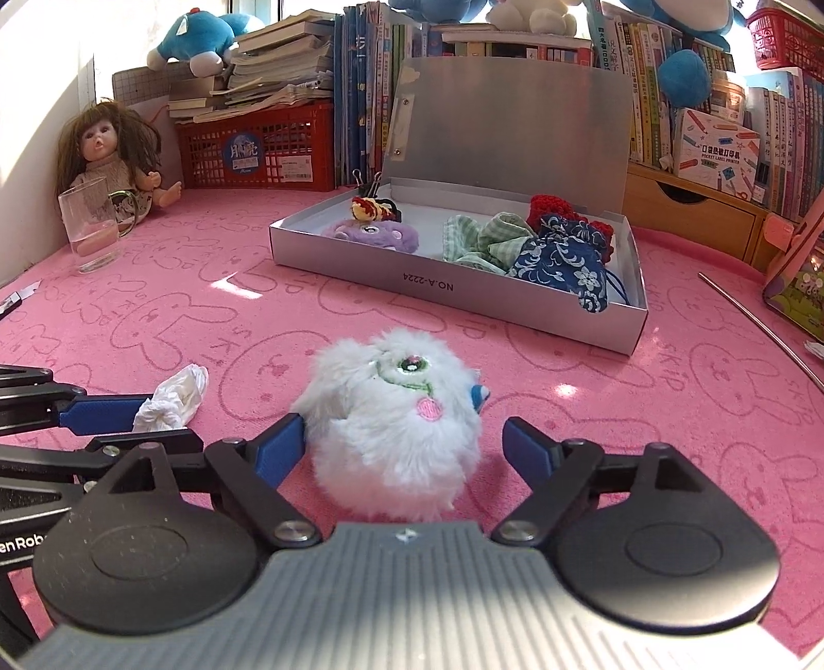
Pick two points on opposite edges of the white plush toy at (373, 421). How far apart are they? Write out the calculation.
Real size ≈ 6.5 cm
Edge pixels: (291, 412), (481, 434)
Size in the image = √((481 − 291)² + (434 − 412)²) = 191 px
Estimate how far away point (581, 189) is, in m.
0.40
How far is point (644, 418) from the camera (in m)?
0.18
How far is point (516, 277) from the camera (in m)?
0.24
